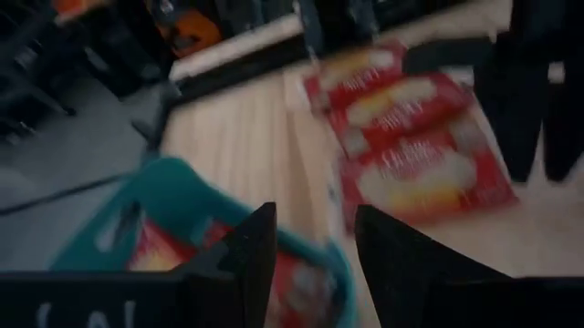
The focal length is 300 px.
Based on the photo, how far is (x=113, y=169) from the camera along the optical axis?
2115 millimetres

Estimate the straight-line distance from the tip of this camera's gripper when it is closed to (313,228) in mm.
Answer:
232

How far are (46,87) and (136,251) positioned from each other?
402.5 centimetres

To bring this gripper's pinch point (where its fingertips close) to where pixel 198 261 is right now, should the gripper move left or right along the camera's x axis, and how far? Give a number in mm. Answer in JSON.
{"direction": "left", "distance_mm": 31}

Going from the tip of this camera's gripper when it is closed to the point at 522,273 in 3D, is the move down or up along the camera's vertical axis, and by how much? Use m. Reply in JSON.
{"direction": "down", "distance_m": 0.070}

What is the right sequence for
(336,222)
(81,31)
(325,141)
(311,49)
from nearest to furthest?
(336,222) → (325,141) → (311,49) → (81,31)

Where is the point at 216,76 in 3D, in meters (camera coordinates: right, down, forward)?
(-0.154, -0.181, 0.587)

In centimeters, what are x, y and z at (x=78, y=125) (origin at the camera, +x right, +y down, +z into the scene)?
(-202.4, -38.9, 275.2)

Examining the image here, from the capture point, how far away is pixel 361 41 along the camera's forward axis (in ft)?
1.611

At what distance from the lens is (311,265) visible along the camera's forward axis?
0.869 feet

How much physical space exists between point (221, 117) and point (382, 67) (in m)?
0.283

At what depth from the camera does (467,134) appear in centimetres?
32.6

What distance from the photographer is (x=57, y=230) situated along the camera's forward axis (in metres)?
1.914

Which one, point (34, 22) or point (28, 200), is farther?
point (34, 22)

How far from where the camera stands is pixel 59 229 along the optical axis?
1.916 m

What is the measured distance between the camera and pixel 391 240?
0.076 meters

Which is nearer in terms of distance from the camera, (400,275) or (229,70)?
(400,275)

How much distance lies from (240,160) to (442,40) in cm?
32.5

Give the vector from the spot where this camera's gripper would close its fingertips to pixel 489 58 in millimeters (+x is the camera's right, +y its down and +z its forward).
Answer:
(108, -84, 67)

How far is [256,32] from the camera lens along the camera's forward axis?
64.5 cm

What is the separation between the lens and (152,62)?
101.76 inches

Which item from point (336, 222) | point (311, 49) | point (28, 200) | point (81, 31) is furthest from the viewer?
point (81, 31)

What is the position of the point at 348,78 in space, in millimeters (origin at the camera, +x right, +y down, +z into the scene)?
(79, -128, 431)

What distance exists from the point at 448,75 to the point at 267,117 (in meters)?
0.265

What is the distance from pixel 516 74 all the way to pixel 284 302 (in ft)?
0.793

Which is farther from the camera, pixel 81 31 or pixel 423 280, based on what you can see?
pixel 81 31

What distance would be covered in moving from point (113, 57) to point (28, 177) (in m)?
1.251
